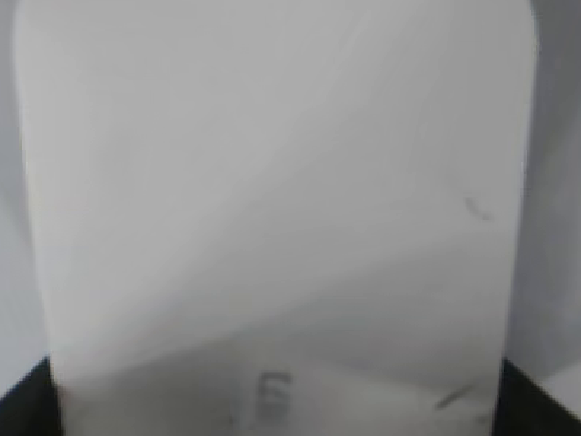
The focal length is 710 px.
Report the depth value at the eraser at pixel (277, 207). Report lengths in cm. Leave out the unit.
9

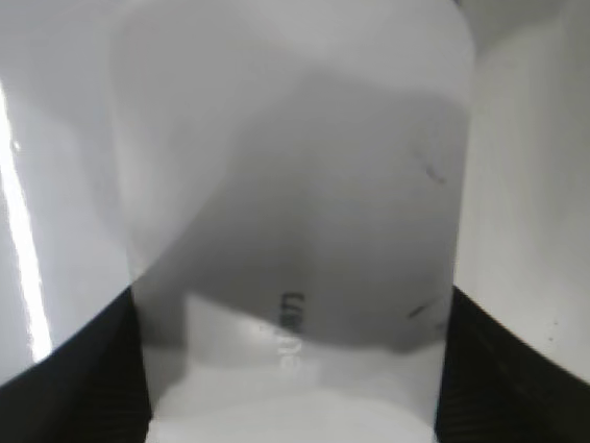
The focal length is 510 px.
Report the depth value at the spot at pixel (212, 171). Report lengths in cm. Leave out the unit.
8

